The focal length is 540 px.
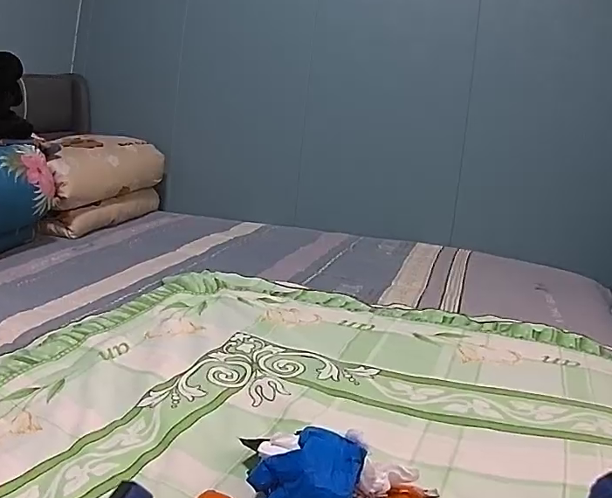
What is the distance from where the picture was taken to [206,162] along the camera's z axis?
2.177 metres

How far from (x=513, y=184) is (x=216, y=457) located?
1491mm

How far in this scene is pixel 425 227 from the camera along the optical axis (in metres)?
1.876

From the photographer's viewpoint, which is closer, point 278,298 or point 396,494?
point 396,494

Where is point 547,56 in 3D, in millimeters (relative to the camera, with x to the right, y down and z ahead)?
(783, -677, 1598)

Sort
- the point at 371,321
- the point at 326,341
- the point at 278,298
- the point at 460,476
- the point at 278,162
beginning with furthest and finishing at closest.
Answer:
the point at 278,162 → the point at 278,298 → the point at 371,321 → the point at 326,341 → the point at 460,476

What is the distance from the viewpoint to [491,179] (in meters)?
1.750

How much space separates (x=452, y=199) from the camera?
181.8cm

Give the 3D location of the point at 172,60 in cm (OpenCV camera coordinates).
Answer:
(-58.1, -81.6, 216.4)

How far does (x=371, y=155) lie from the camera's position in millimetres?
1908

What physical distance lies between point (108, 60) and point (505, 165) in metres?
1.799

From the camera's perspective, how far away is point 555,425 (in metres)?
0.589

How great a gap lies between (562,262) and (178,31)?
1783 mm

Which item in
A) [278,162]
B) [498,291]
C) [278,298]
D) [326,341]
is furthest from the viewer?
[278,162]

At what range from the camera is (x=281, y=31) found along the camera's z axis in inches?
76.94

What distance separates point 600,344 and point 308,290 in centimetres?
66.0

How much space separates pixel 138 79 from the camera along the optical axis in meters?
2.249

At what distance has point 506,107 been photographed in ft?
5.533

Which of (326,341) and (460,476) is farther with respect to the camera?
(326,341)

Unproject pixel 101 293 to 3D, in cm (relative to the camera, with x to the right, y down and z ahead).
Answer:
(-47.2, 9.0, 117.4)

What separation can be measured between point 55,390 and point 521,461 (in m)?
0.599

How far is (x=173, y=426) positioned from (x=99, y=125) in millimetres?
2121

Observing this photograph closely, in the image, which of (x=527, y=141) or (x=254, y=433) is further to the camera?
(x=527, y=141)
